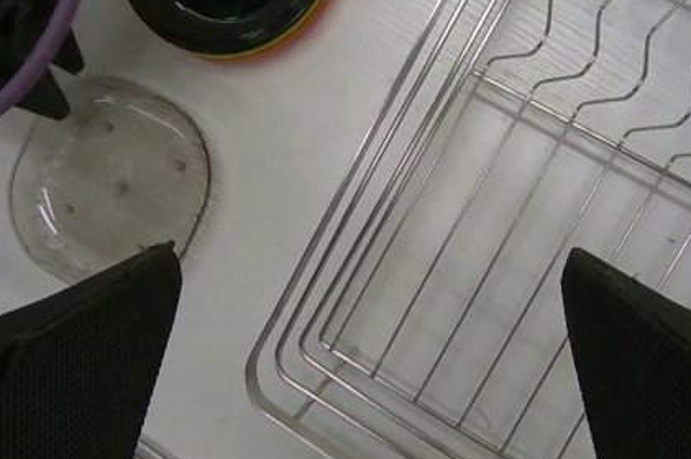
Suppose the right side of the image were blacked out. Would the part of the rack near <678, 23> be hidden?
(a) yes (b) no
a
Which side edge, right or left, would the rack near <678, 23> leave the frame through if it took the shortest horizontal path out?
(a) right (b) left
a
